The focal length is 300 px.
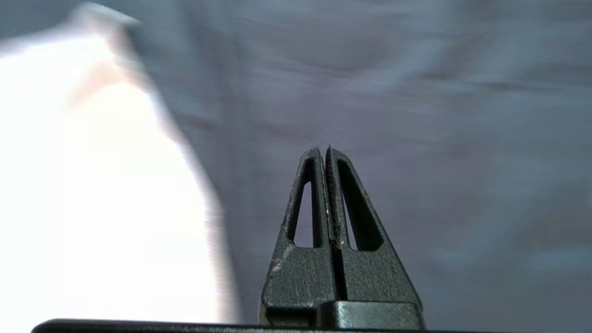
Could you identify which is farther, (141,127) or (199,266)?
(141,127)

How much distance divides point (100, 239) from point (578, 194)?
1.170 feet

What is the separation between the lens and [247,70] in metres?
0.24

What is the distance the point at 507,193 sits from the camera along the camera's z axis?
0.23 meters

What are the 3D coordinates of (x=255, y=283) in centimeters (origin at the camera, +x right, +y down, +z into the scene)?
(-2.9, 7.9, 20.2)

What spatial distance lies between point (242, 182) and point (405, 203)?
0.12m

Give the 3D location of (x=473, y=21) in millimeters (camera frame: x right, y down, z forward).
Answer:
(167, -139, 280)

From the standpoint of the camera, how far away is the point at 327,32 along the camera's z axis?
10.16 inches

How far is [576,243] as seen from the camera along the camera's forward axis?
0.22 metres

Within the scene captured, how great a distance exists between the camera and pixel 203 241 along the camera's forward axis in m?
0.20

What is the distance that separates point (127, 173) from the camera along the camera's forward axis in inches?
8.35

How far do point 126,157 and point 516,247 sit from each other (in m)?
0.30

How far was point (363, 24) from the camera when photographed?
0.26m

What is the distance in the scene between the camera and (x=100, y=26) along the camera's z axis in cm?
24.8

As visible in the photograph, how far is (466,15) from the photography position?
0.28m

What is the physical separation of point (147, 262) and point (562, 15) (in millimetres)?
419

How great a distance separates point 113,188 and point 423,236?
22.7 centimetres

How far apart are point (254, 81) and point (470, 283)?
22.3 cm

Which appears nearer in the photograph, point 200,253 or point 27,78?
point 200,253

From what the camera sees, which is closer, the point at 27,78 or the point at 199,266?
the point at 199,266

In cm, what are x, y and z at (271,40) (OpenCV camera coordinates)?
(-2.2, -10.9, 25.3)
